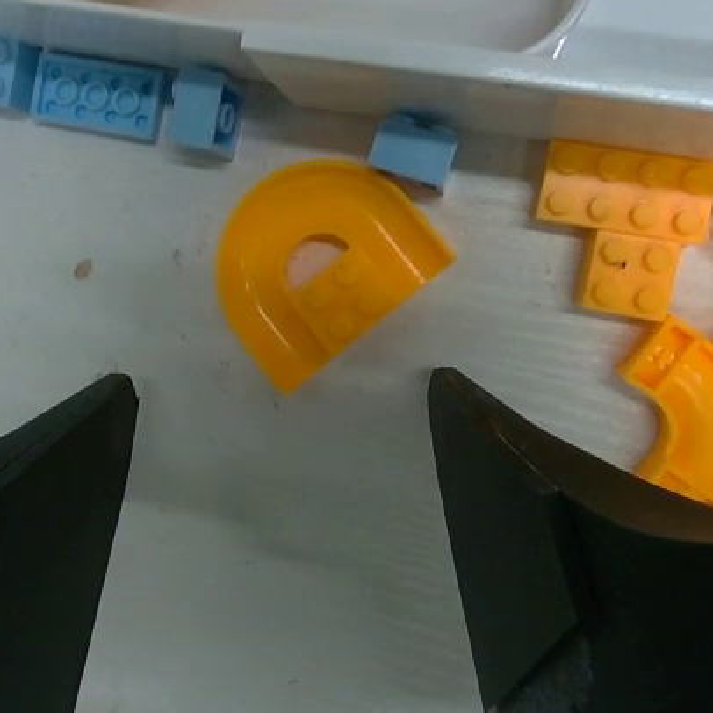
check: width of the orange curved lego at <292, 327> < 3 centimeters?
no
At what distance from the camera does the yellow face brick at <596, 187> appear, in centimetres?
13.5 centimeters
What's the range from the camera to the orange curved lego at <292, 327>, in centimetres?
15.2 centimeters
